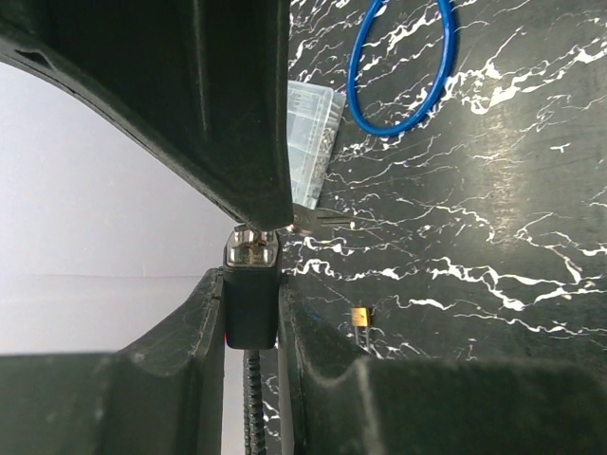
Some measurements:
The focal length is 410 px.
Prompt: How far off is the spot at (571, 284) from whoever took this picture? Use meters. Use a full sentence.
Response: Along the camera's viewing axis, the spot at (571, 284) is 0.405 m out.

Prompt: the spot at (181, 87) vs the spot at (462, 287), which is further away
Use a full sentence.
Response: Of the spot at (181, 87) and the spot at (462, 287), the one sitting further away is the spot at (462, 287).

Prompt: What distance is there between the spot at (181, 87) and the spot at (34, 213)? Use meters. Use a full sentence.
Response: As the crow flies, the spot at (181, 87) to the spot at (34, 213) is 0.667 m.

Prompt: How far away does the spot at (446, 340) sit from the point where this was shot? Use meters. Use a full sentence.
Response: Along the camera's viewing axis, the spot at (446, 340) is 0.504 m out.

